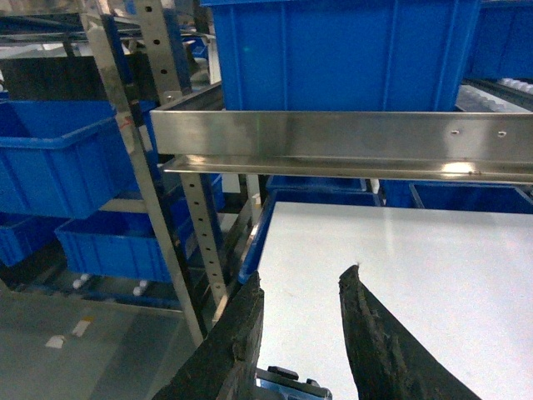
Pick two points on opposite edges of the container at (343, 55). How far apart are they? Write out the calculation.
Real span ≈ 31.8 cm
Edges: (219, 55), (467, 55)
Span in pixels = 467 - 219 = 248 px
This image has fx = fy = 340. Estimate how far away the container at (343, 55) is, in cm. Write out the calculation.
Distance from the camera = focal length * real span / span in pixels = 340 * 31.8 / 248 = 43.6 cm
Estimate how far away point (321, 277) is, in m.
0.455
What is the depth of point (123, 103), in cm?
62.3
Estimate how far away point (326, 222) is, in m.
0.548
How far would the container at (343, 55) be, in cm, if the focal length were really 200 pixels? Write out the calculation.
Distance from the camera = focal length * real span / span in pixels = 200 * 31.8 / 248 = 25.6 cm
